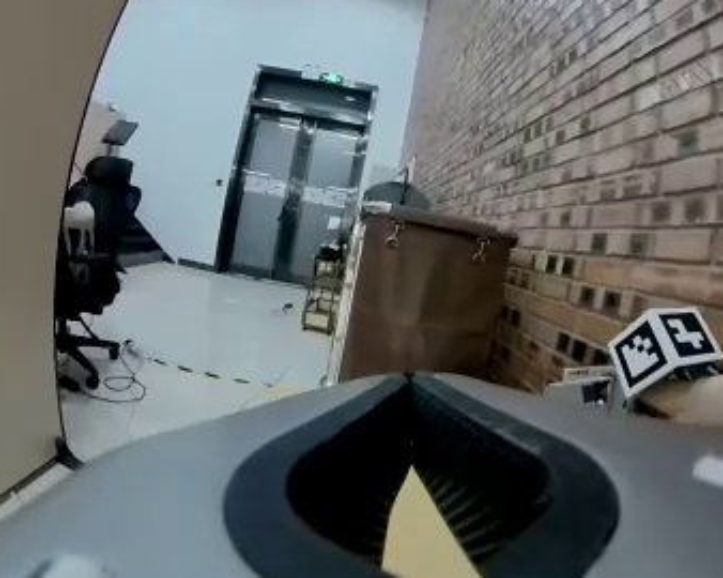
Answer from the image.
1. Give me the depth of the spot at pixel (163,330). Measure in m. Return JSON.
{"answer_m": 2.324}
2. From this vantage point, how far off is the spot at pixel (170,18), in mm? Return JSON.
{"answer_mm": 3566}
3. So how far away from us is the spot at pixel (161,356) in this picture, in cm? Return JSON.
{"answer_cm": 194.8}
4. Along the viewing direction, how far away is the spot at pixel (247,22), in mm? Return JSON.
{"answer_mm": 3704}
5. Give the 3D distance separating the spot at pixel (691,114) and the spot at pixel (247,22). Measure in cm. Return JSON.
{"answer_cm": 546.8}
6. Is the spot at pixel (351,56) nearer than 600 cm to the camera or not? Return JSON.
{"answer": true}
